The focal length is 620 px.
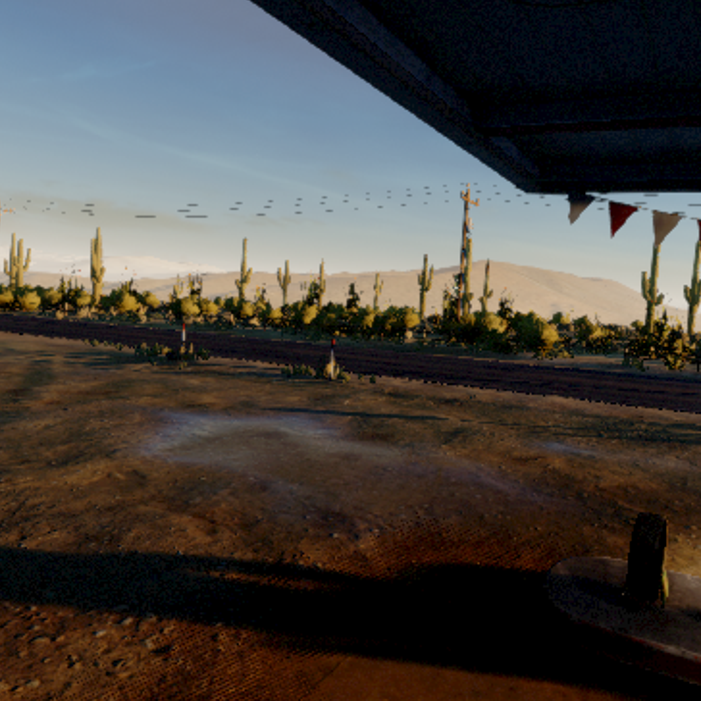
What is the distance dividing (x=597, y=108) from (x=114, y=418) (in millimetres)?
10104

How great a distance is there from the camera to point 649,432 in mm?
11768

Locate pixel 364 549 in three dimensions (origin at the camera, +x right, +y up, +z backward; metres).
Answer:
(0.18, -2.01, -6.27)

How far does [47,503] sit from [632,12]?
24.1ft

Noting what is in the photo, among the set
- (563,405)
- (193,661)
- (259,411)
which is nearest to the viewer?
(193,661)

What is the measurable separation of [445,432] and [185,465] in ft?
15.8

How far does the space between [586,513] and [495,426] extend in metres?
4.70

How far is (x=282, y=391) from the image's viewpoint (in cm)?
1548

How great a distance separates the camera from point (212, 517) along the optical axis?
7.05 metres

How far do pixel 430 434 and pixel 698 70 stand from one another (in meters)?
8.14

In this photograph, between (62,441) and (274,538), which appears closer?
(274,538)

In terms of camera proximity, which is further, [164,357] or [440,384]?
[164,357]

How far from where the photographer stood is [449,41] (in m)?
4.11

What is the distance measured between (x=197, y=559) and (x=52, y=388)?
10717 mm

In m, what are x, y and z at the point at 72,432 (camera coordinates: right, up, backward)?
(-4.55, -1.36, -10.85)

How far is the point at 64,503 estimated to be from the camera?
24.2 feet

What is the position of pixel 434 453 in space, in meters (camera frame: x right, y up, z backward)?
(1.42, -1.69, -10.05)

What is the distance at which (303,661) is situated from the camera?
436 centimetres

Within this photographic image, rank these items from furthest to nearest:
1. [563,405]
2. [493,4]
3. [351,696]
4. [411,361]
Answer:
[411,361] → [563,405] → [351,696] → [493,4]

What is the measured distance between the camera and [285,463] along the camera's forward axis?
9.27 meters

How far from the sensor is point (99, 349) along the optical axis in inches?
908

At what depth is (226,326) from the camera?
3650 cm

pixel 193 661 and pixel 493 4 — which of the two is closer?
pixel 493 4
